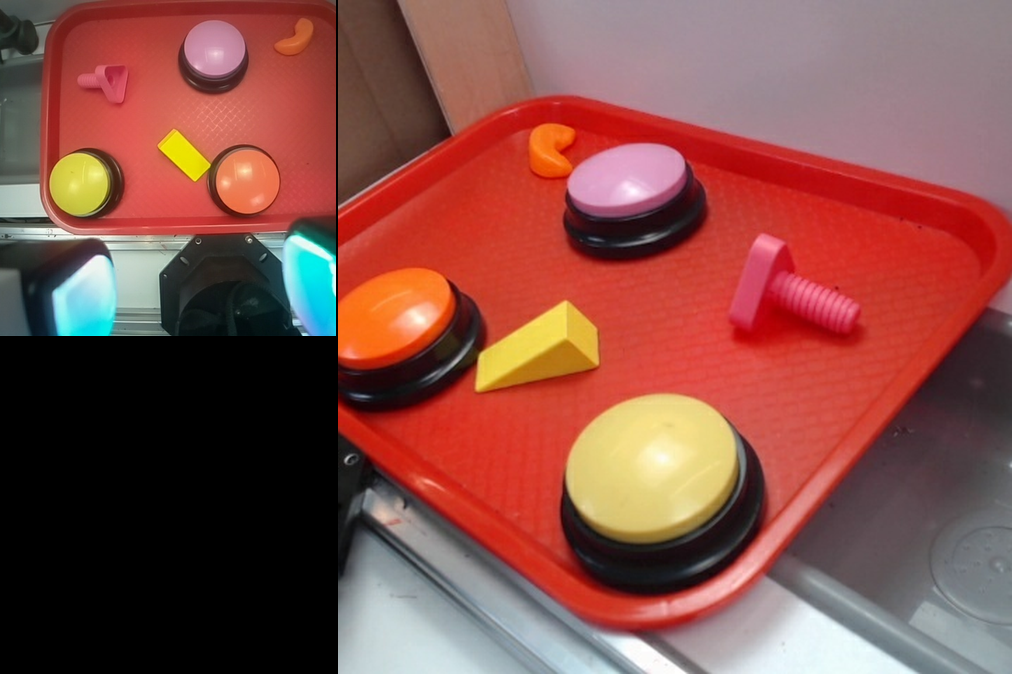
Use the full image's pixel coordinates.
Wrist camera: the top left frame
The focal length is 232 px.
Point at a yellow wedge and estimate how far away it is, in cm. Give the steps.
Location: (184, 154)
Edges: (165, 136), (203, 175)
Apparent span = sqrt((203 - 165)^2 + (175 - 136)^2) = 54 px
True span ≈ 6.6 cm
Distance = focal length * true span / apparent span = 232 * 6.6 / 54 = 28.4 cm
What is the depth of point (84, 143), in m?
0.30
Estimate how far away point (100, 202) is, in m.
0.25
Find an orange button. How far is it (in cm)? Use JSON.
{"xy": [245, 179], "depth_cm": 25.2}
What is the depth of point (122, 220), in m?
0.29
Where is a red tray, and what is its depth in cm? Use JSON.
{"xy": [326, 119], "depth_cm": 30.0}
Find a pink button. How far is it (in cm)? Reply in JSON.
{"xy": [214, 54], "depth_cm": 26.6}
